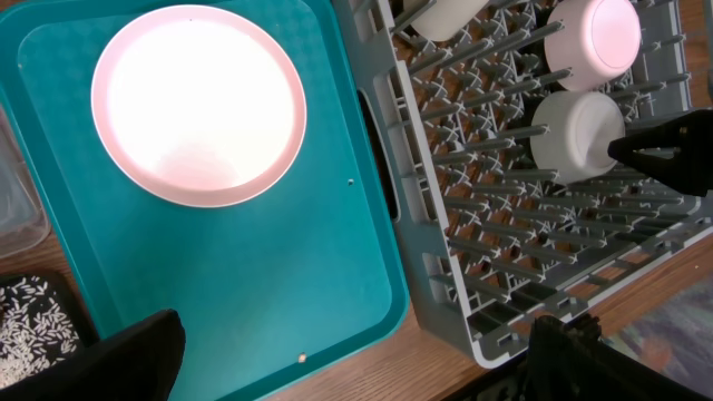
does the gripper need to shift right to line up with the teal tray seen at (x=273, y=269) no
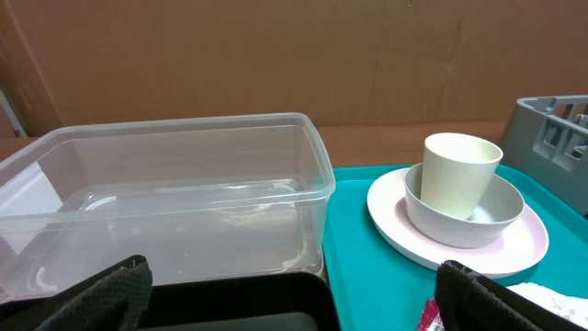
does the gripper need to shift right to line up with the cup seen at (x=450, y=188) yes
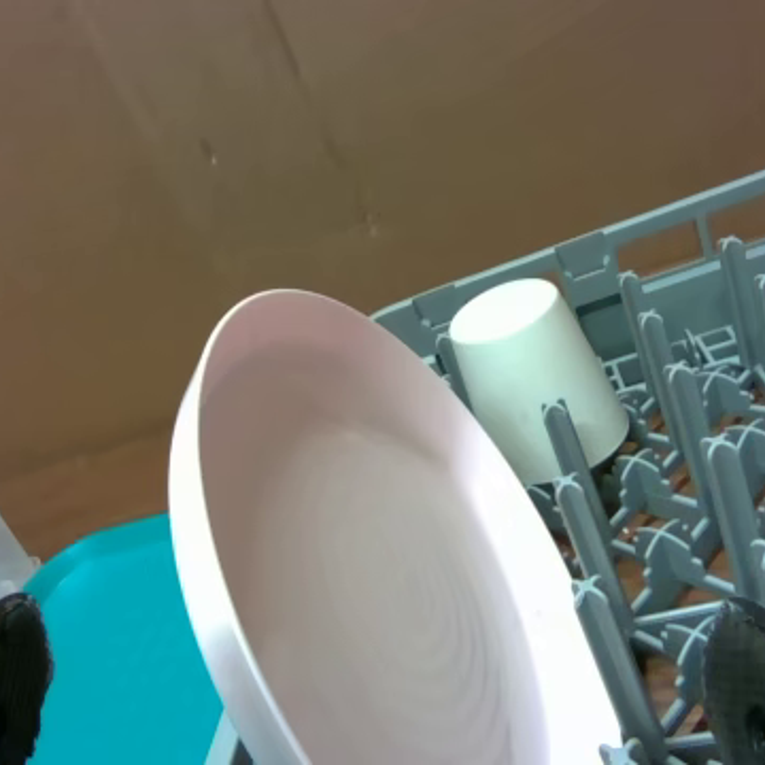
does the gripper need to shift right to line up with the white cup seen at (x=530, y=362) yes
